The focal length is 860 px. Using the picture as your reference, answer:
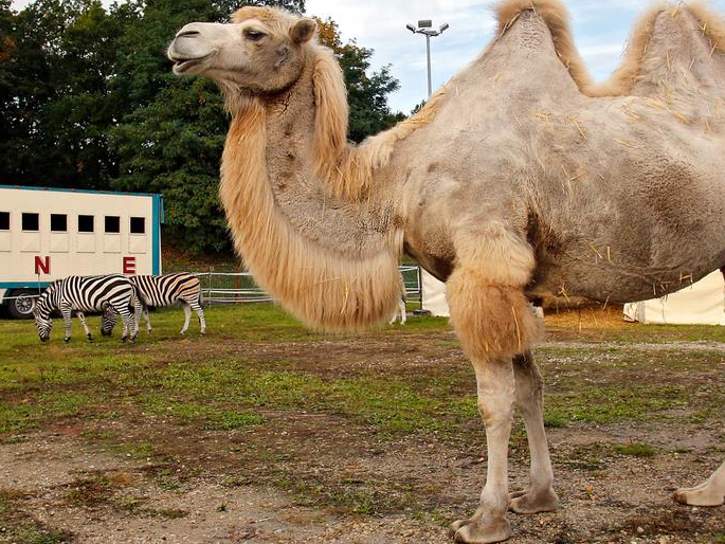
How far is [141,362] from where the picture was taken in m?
13.3

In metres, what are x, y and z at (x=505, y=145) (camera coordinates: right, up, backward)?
(0.77, 0.68, -4.60)

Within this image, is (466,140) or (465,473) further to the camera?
(465,473)

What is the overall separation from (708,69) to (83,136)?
142 feet

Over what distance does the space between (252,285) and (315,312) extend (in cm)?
2975

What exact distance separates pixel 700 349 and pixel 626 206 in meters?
9.80

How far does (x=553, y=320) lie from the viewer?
70.6 feet

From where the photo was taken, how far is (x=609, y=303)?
518 centimetres

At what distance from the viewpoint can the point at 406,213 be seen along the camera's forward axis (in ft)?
15.4

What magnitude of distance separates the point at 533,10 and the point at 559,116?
33.2 inches

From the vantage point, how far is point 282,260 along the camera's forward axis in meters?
4.83

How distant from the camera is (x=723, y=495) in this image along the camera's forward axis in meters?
5.13

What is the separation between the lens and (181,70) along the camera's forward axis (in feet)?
15.7

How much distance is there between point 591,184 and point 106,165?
44.5 meters

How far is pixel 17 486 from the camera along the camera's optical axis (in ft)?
18.9

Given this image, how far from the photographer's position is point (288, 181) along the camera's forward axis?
16.2 ft

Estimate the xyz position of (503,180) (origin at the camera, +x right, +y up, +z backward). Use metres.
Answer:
(0.74, 0.49, -4.52)

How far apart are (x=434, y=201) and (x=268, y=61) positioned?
1300 millimetres

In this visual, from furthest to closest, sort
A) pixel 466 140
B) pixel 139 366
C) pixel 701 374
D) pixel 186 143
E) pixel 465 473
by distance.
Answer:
pixel 186 143, pixel 139 366, pixel 701 374, pixel 465 473, pixel 466 140

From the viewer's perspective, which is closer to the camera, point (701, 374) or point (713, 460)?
point (713, 460)

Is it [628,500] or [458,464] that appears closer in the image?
[628,500]

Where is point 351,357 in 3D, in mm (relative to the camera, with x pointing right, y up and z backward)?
(-167, -1303, -13435)

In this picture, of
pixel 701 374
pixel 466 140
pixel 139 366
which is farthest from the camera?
pixel 139 366
